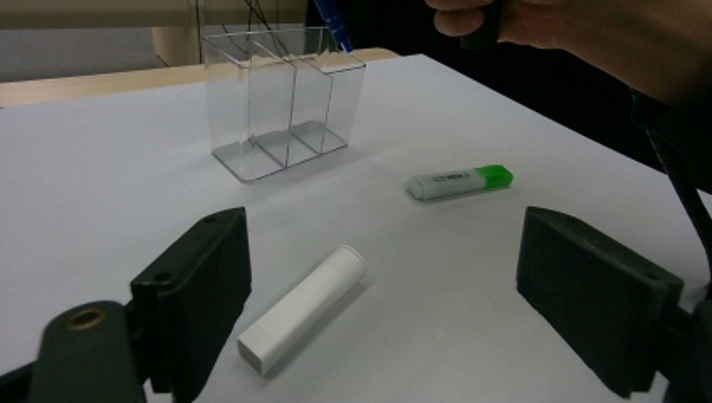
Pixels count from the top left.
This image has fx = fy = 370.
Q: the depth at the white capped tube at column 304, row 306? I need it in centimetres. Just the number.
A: 20.5
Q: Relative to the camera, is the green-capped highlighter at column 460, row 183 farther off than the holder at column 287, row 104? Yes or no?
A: yes
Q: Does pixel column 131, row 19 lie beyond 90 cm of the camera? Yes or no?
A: yes
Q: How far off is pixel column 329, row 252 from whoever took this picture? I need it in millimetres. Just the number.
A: 266
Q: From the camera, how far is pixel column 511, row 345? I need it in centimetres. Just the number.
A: 23.5
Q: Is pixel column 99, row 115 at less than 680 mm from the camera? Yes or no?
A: yes
